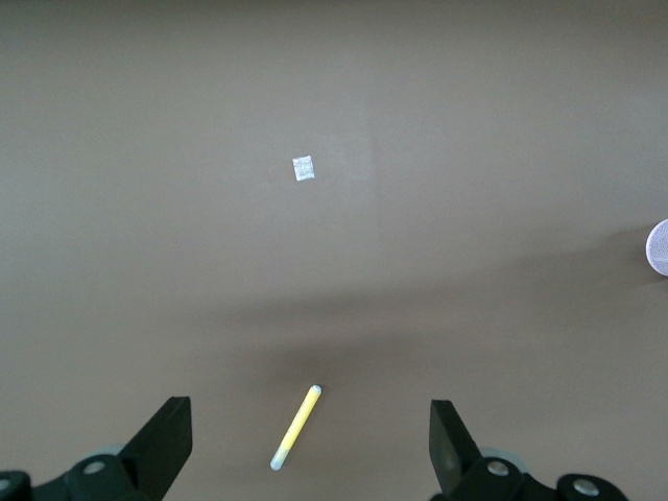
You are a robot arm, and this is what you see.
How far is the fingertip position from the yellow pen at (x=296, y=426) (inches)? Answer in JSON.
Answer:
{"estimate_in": 17.2}
